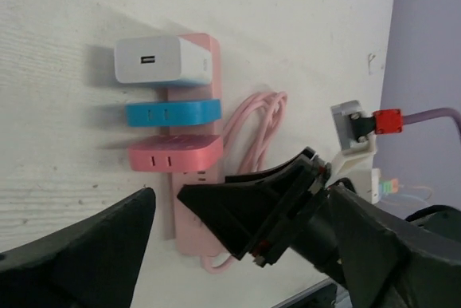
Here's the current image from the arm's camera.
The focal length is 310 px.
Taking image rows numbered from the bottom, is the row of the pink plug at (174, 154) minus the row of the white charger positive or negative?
Negative.
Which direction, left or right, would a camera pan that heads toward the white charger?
Left.
